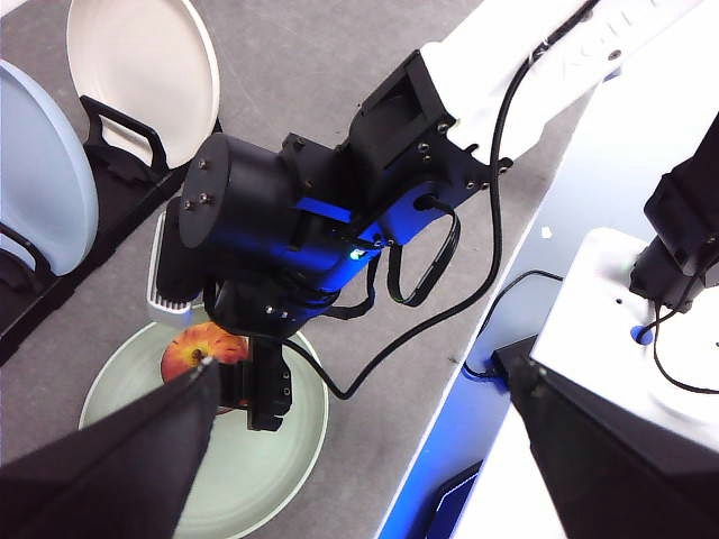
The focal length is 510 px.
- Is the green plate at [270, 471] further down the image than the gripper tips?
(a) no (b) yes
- b
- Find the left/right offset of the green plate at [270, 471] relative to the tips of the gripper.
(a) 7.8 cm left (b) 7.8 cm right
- a
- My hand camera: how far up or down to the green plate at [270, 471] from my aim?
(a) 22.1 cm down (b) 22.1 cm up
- a
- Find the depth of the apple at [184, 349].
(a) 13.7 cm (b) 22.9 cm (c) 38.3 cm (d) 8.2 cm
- c
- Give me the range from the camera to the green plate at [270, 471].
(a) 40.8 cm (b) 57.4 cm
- a
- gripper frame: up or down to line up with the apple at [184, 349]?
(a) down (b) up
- a
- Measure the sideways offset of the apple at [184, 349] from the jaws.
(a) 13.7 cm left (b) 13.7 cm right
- a
